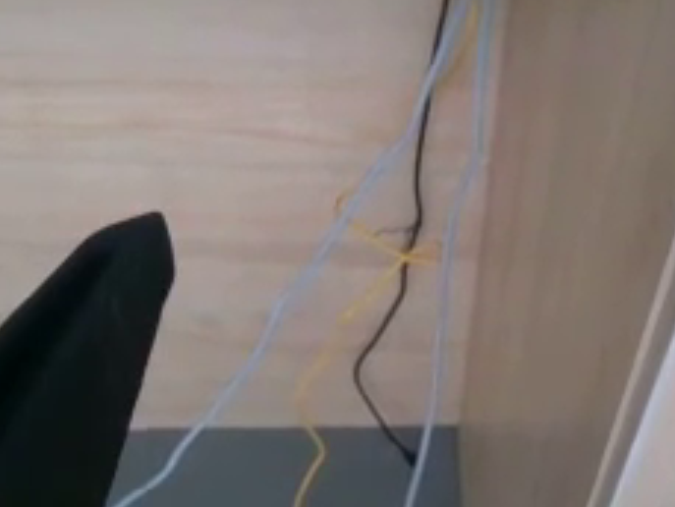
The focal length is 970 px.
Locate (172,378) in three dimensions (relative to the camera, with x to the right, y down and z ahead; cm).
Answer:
(-18.8, 15.0, 116.0)

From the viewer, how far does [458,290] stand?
1015mm

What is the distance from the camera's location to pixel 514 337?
72.9cm

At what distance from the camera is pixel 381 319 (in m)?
1.067

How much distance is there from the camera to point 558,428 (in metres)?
0.552

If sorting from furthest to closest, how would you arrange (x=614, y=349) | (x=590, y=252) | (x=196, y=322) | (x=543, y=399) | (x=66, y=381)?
(x=196, y=322), (x=543, y=399), (x=590, y=252), (x=614, y=349), (x=66, y=381)

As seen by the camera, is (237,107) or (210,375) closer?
(237,107)

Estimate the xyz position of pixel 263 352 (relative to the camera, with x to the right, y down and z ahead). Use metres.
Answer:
(-0.080, 0.115, 1.113)

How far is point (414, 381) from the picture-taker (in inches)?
44.81

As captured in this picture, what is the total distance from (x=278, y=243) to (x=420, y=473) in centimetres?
34.6

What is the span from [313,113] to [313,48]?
6.7cm

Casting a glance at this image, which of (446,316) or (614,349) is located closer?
(614,349)

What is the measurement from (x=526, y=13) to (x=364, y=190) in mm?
308

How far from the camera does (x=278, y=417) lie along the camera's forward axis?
3.926 ft

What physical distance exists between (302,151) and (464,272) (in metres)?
0.213

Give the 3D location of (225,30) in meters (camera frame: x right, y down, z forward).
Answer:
(-0.090, -0.180, 0.829)

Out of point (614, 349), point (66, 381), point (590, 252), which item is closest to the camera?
point (66, 381)

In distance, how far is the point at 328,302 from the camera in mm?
1051

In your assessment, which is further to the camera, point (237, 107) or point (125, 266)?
point (237, 107)

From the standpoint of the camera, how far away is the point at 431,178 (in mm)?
911

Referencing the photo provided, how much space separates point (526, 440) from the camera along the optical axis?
67.2cm

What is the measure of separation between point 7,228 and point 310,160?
1.031ft

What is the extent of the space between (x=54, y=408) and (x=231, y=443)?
110.7 cm
